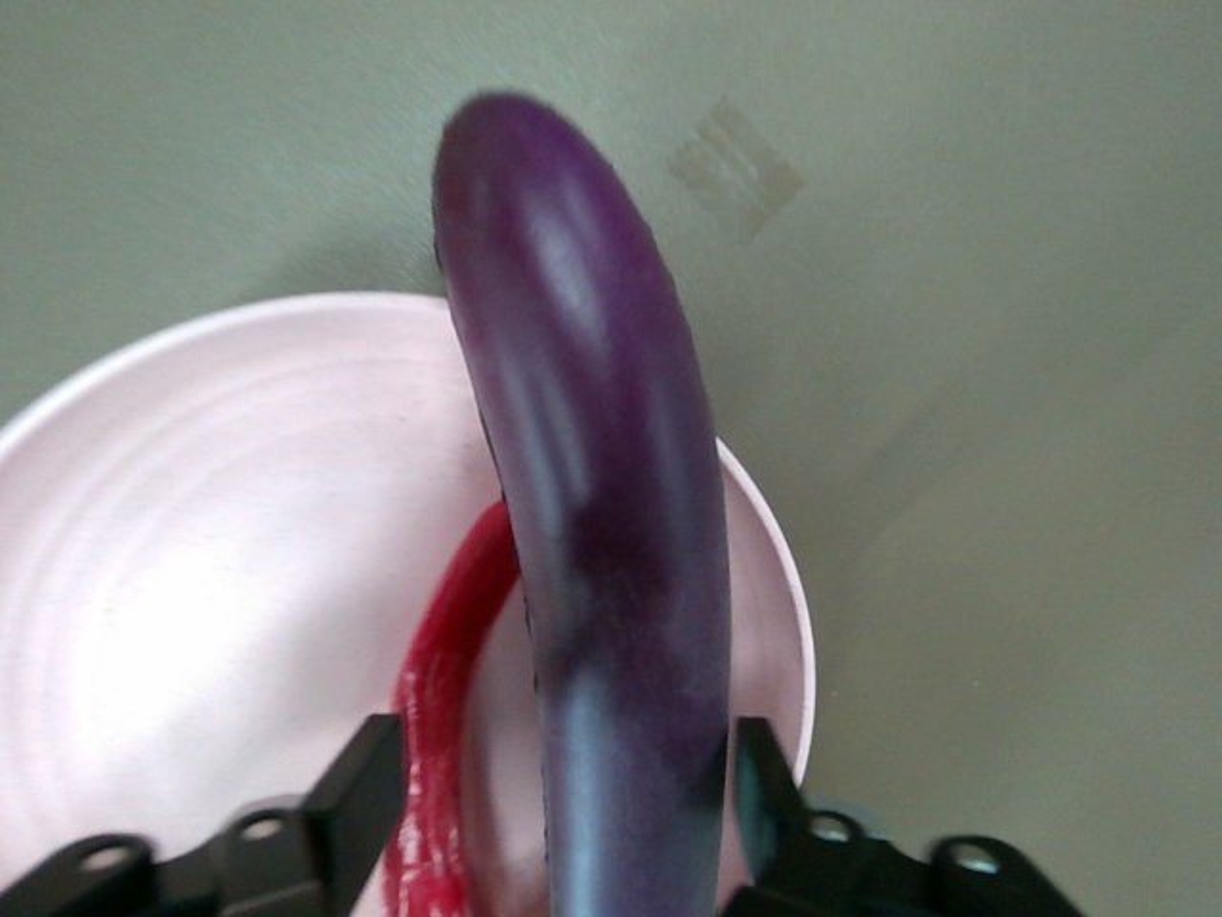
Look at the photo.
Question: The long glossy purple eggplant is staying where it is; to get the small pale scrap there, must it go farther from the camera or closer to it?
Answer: closer

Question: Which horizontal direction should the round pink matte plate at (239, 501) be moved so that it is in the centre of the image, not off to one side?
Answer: right

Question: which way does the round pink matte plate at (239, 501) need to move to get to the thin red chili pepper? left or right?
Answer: right

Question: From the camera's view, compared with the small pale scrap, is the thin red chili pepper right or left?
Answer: left

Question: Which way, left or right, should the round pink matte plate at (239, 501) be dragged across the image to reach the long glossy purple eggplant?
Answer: right

